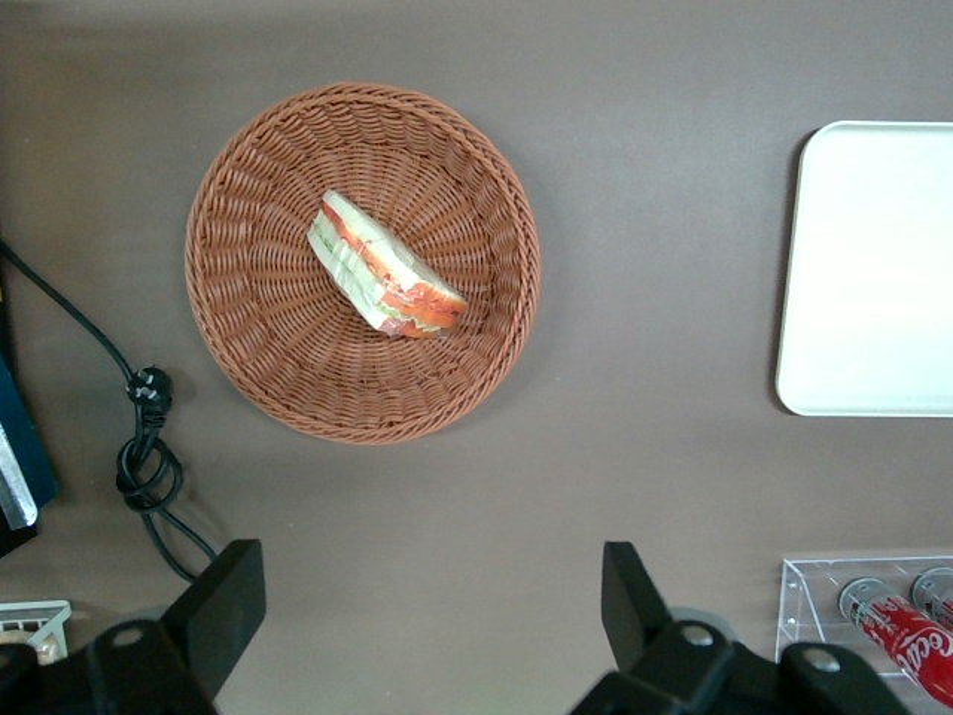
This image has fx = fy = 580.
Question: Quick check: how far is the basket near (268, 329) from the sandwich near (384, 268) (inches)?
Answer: 6.7 in

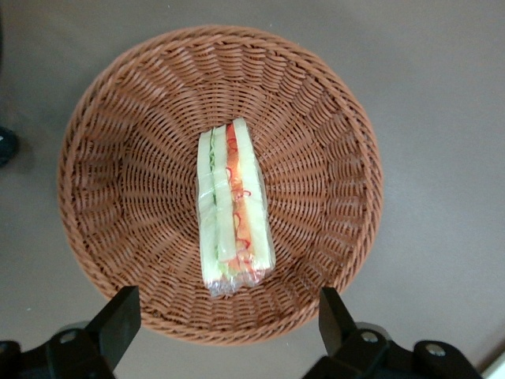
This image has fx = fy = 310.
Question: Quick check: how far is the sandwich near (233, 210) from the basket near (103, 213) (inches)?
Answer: 6.1 in

